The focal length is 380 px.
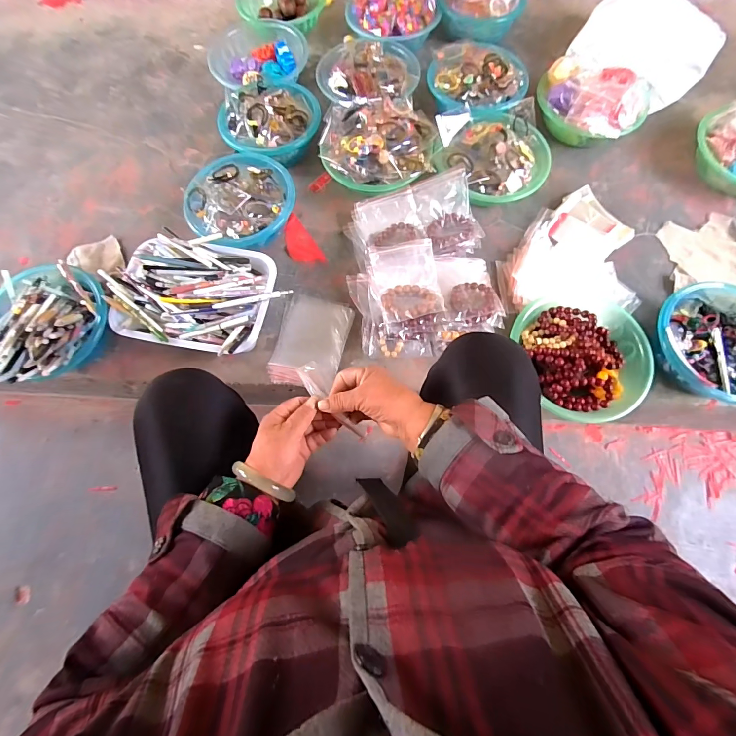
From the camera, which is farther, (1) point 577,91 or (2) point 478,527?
(1) point 577,91

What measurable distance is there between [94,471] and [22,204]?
63.2 cm

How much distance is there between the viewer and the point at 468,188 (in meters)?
0.765

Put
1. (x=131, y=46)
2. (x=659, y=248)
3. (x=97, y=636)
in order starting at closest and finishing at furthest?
(x=97, y=636) → (x=659, y=248) → (x=131, y=46)

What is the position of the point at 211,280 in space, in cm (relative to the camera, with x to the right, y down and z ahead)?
(-28.0, -15.6, 67.0)

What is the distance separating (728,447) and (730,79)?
930mm

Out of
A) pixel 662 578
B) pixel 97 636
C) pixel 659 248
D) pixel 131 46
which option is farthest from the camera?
pixel 131 46

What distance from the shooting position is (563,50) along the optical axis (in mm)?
956

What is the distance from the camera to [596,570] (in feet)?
0.873

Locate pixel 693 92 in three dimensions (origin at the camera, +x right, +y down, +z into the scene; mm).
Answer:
(826, -701, 954)

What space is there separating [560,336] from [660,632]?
0.541 meters

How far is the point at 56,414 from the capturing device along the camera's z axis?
89.8 cm

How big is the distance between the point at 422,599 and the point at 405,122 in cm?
88.0

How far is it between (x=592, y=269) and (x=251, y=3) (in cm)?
114.0

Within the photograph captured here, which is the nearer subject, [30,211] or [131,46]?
[30,211]

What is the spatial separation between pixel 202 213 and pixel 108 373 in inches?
14.45

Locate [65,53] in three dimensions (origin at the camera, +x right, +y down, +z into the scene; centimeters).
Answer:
(-85.3, -88.8, 106.0)

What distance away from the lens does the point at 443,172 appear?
758mm

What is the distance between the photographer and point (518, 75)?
2.724 feet

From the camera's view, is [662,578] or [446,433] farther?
[446,433]

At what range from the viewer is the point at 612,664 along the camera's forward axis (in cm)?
18.3

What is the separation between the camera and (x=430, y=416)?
1.280ft

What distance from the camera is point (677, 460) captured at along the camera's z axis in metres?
0.838
